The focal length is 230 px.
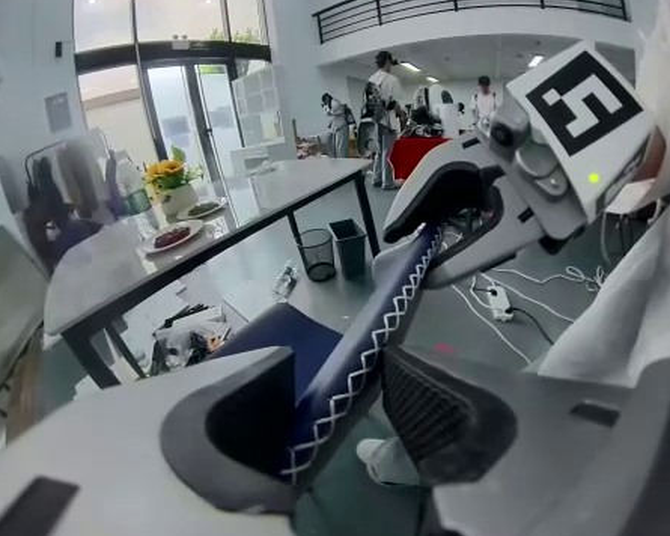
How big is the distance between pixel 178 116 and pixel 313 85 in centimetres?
303.6

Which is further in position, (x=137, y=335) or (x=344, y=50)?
(x=344, y=50)

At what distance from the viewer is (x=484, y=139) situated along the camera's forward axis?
0.14 metres

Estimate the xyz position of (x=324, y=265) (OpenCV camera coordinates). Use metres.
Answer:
(-0.070, -0.014, 1.516)

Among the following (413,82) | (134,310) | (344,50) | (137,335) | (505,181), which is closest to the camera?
(505,181)

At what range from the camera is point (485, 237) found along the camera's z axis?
0.14 meters

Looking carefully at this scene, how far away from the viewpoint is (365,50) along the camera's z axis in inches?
130.69

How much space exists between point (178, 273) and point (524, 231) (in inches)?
20.26

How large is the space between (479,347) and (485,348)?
0.03m

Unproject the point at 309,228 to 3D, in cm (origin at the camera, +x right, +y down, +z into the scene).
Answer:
(-26.2, -40.3, 227.5)

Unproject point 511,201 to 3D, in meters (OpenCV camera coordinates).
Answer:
(0.120, -0.042, 0.126)

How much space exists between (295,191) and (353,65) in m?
6.71

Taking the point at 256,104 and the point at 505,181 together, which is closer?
the point at 505,181

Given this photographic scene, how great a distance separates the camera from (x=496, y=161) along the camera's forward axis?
13.5cm

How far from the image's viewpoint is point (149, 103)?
229.1 cm

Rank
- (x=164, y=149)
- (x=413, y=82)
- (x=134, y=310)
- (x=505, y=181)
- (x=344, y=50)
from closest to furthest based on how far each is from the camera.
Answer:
(x=505, y=181), (x=134, y=310), (x=164, y=149), (x=344, y=50), (x=413, y=82)

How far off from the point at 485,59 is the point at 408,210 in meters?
6.90

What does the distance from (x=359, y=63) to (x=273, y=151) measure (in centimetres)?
450.7

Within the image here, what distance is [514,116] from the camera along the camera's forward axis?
0.333 feet

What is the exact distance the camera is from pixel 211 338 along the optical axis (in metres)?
1.12

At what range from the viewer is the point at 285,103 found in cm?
283.8

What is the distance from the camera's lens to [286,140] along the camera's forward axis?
3123 millimetres

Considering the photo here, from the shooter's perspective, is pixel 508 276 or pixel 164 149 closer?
pixel 508 276
